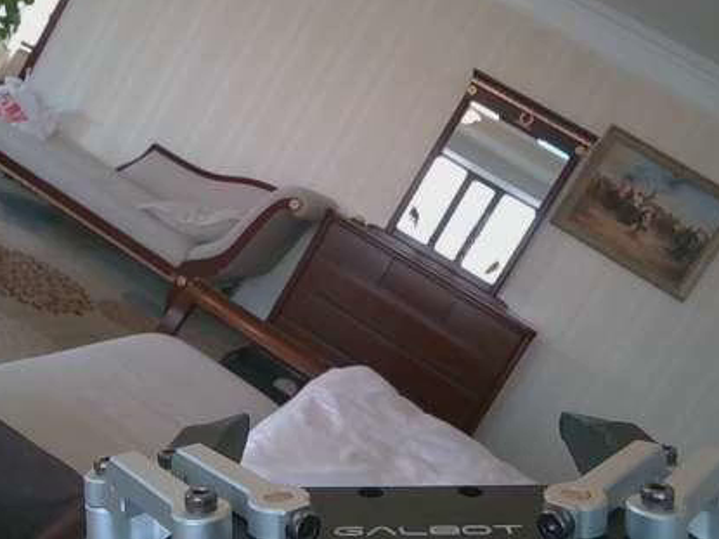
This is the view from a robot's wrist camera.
Q1. distance camera point 369,335
[centimetres]
A1. 323 cm.

Q2. distance camera point 58,402
[centimetres]
A2. 121 cm.

Q3. distance camera point 707,368
[centimetres]
A3. 339 cm.

Q4. distance camera point 255,357
[centimetres]
A4. 328 cm.

Q5. distance camera point 248,188
[centimetres]
A5. 370 cm.

